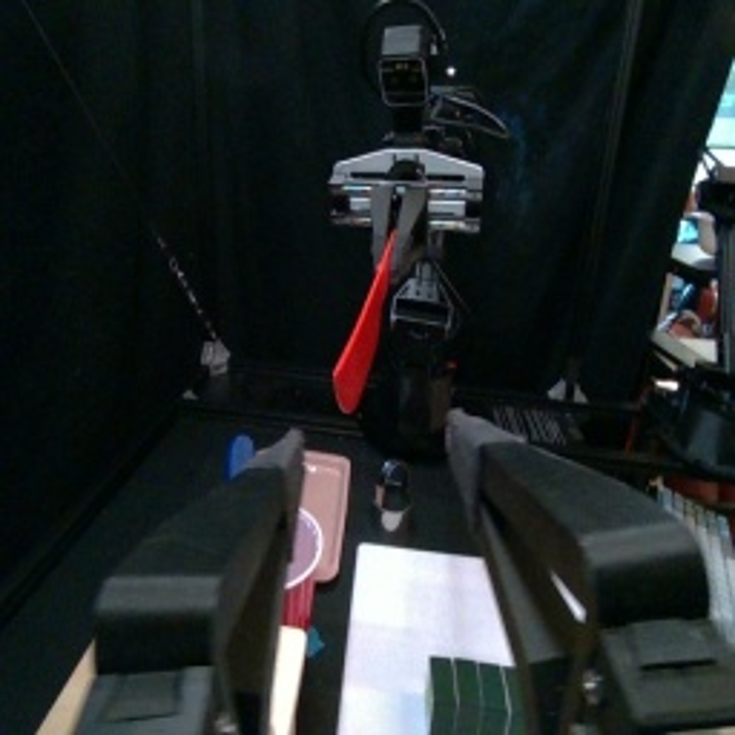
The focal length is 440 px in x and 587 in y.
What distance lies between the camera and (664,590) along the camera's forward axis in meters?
0.059

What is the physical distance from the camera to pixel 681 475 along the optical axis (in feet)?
2.229

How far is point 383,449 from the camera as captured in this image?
75.3cm

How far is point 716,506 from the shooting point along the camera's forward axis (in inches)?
26.05

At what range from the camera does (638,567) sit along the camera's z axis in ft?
0.193

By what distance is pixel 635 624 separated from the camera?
2.36 inches

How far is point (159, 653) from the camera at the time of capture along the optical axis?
58 millimetres

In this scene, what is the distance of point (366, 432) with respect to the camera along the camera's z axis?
0.786 meters
